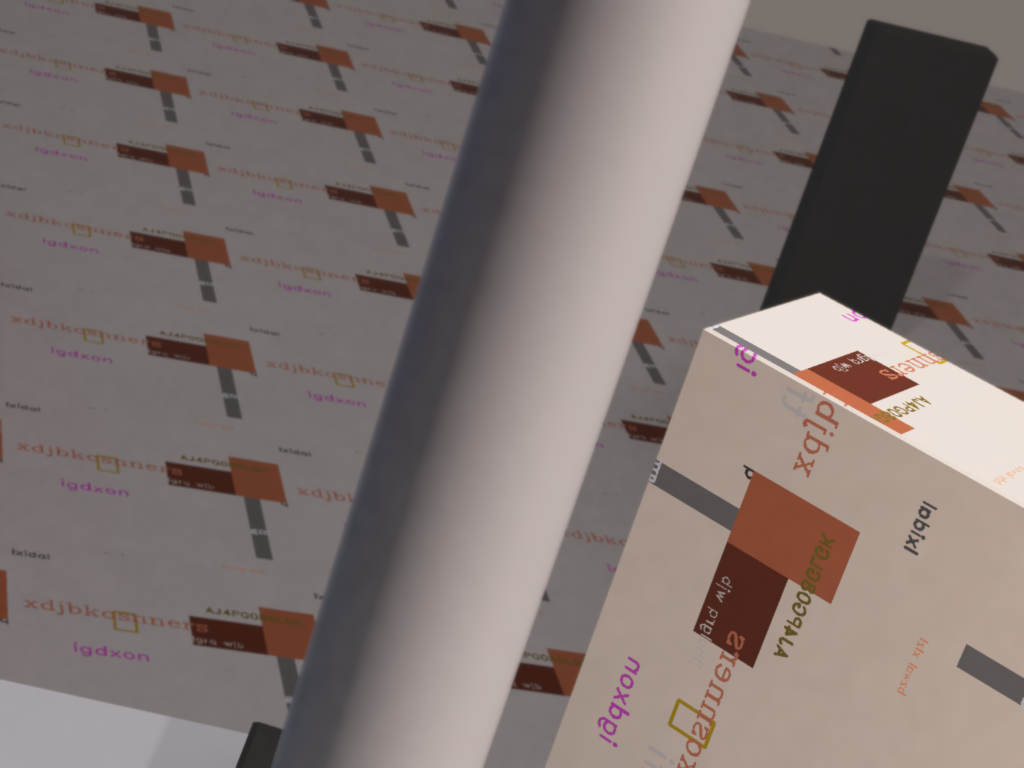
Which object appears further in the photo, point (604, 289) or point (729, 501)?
point (729, 501)

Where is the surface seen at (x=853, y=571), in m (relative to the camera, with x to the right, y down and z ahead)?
(0.084, 0.046, 0.590)

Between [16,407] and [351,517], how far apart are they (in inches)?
100.81

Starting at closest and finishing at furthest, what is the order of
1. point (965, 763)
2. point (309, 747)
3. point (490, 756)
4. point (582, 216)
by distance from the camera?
1. point (582, 216)
2. point (309, 747)
3. point (965, 763)
4. point (490, 756)

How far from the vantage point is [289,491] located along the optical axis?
271.6 cm

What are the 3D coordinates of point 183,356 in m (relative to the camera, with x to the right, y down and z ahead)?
(-0.404, -0.034, 2.947)

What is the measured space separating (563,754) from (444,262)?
47.7 cm

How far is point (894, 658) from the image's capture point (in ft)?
1.930

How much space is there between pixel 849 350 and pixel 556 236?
0.442 metres

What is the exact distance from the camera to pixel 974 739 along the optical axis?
0.579m

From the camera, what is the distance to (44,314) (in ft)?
9.639

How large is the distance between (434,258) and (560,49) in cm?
2.2

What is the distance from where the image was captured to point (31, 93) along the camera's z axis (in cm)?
359.9

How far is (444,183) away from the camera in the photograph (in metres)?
3.779

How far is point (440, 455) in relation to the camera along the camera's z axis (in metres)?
0.193

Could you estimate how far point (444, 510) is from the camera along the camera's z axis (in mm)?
194

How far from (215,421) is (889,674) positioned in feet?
7.449

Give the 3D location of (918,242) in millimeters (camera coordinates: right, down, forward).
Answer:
(603, -210, 3556)

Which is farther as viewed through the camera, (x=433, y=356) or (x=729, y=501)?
(x=729, y=501)

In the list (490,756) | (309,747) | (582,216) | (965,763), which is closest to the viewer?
(582,216)

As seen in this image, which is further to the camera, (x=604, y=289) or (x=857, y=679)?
(x=857, y=679)

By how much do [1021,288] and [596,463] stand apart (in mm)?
1407

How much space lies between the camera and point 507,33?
0.183 meters
